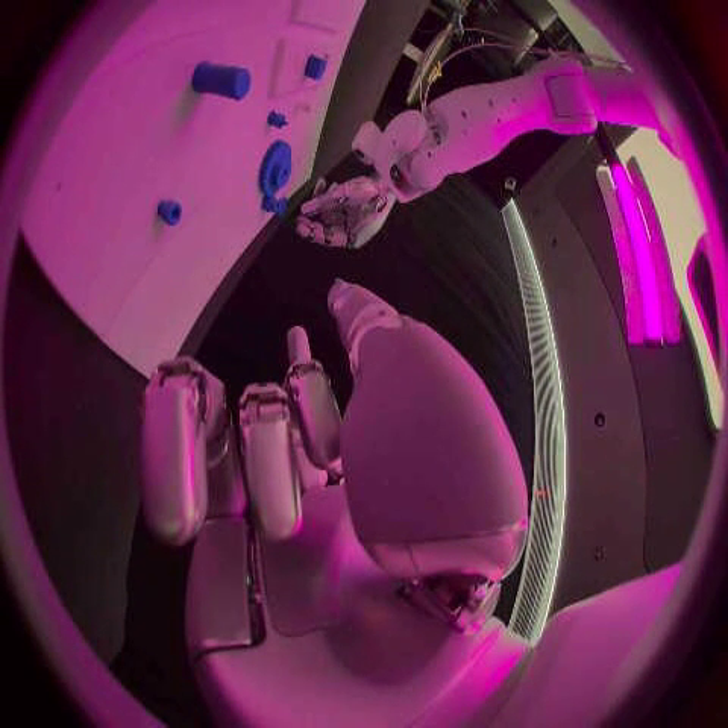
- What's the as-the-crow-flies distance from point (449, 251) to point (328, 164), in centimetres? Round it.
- 99 cm
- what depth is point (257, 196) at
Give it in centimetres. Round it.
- 22 cm
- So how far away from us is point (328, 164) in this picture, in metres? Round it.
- 0.42 m
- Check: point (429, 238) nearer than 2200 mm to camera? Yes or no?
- Yes
